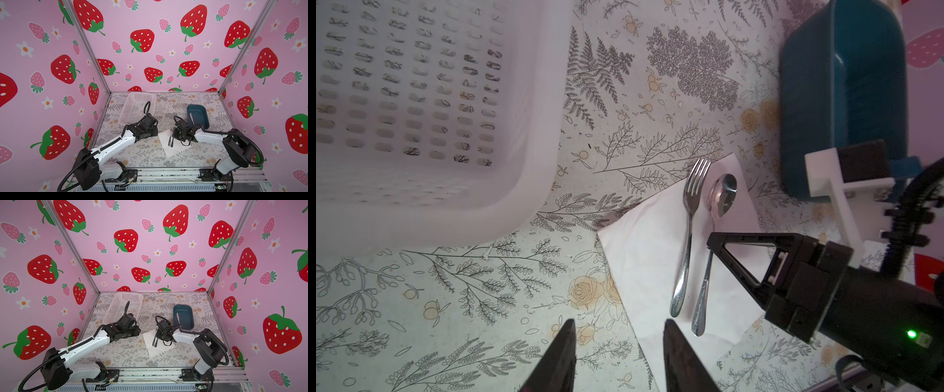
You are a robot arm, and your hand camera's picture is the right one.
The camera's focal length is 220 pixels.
Give the fingertip-relative position of the white perforated basket @ <418, 102>, gripper frame. (in cm) Just the number. Count right and down and forward as positive.
=> [-15.1, -7.9, +12.3]
By how much, and which way, is the white paper napkin @ <649, 244> off to the side of the gripper in cm? Just the number. Use signs: + is right.
=> +3.3
Figure out the distance from the fingertips to the fork @ <692, 201>. (in cm) Just the number.
=> 18.6
With 43 centimeters more along my pointing direction, would I still be short of the silvery spoon @ <721, 193>?
=> No
What forward advance puts the fingertips level with the white paper napkin @ <649, 244> in cm? Just the number.
=> 12.9
The silvery spoon @ <721, 193>: left or right of the hand?
=> right
